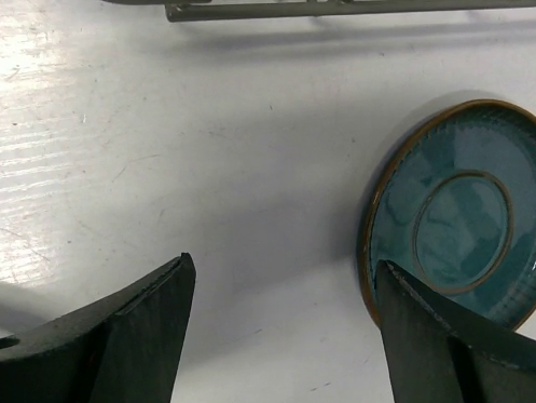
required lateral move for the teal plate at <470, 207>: right
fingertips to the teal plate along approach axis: 0.072 metres
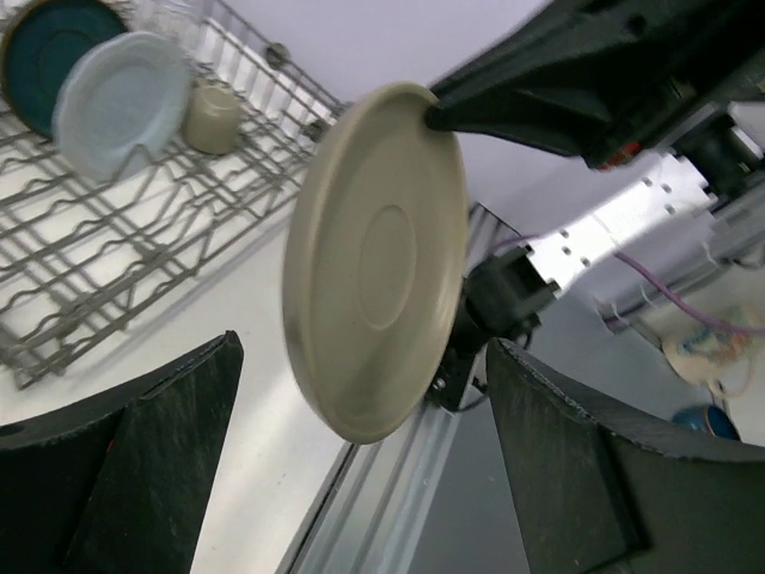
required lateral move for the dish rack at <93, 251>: left
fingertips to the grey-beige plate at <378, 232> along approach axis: 0.056 metres
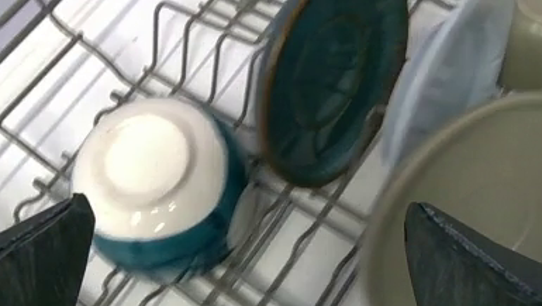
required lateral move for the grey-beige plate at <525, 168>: right
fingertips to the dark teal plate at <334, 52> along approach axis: 0.164 metres
